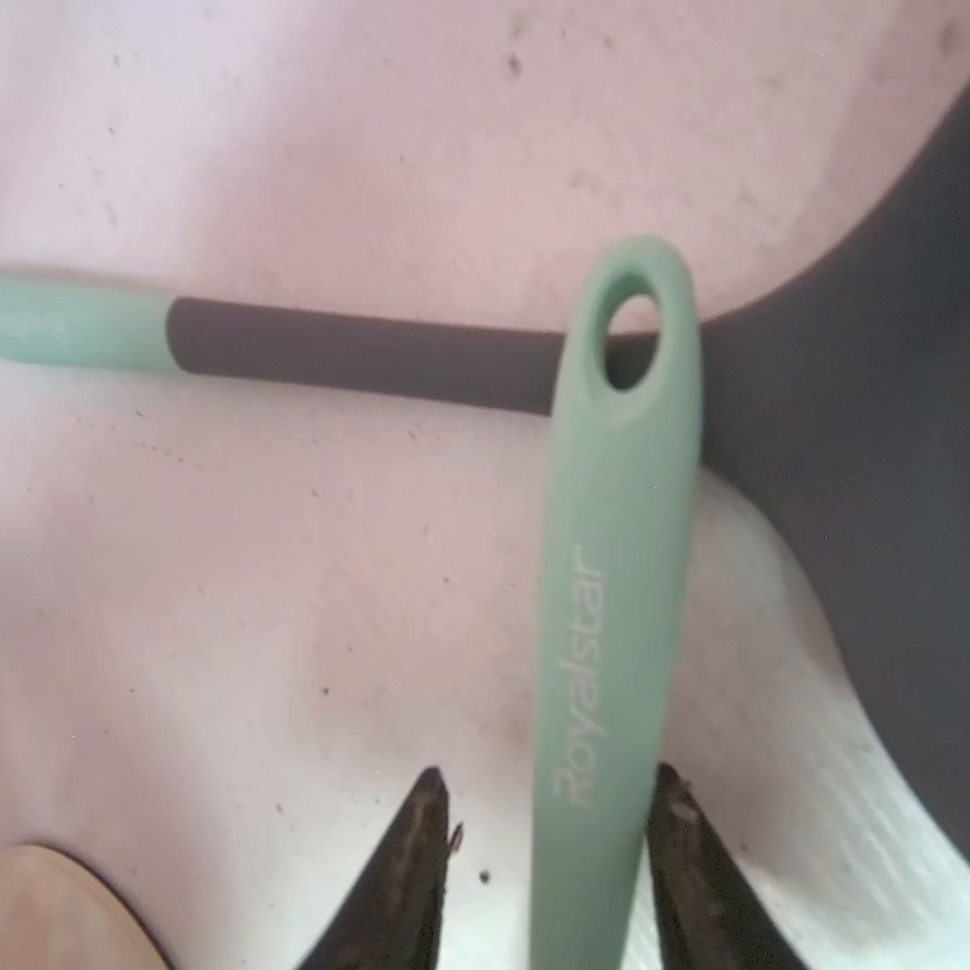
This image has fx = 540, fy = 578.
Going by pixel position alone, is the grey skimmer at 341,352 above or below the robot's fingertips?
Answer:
above
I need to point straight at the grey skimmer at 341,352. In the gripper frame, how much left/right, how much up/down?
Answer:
left by 4.2 cm; up by 6.1 cm
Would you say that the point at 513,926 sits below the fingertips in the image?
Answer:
yes
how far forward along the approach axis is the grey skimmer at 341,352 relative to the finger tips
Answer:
4.7 cm
